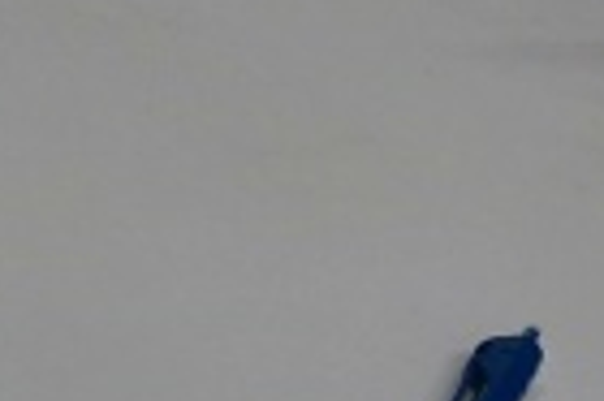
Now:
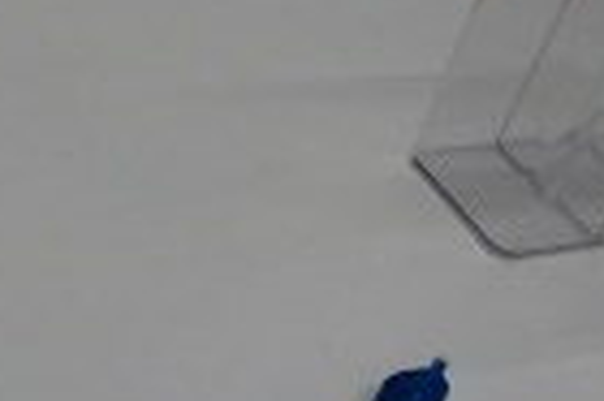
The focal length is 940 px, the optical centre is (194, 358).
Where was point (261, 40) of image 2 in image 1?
[341, 11]
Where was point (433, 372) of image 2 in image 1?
[526, 339]
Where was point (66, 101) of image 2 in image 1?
[150, 59]
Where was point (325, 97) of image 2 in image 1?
[407, 68]
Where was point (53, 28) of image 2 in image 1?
out of view
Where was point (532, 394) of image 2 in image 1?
out of view
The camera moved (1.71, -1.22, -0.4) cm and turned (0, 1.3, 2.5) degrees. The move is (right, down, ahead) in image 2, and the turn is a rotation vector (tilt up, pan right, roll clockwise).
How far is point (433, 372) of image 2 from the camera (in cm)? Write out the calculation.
Same point in image 1: (526, 339)
Lens distortion: small
Without the rotation = (526, 339) rotated by (0, -1.3, -2.5) degrees = (501, 325)
Disparity in x = 501 - 433 = 68 px
Pixels from centre = 501 - 194 = 307 px
Depth = (focal length * move right - pixels from centre * move ahead) / disparity = (940 * 1.71 - 307 * (-0.4)) / 68 = (1607.4 - (-122.8)) / 68 = 1730.2 / 68 = 25.4 cm
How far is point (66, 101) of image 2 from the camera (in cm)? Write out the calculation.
Same point in image 1: (150, 59)
Lens distortion: small
Without the rotation = (150, 59) rotated by (0, -1.3, -2.5) degrees = (116, 61)
Disparity in x = 116 - 66 = 50 px
Pixels from centre = 116 - 194 = -78 px
Depth = (focal length * move right - pixels from centre * move ahead) / disparity = (940 * 1.71 - (-78) * (-0.4)) / 50 = (1607.4 - 31.2) / 50 = 1576.2 / 50 = 31.5 cm
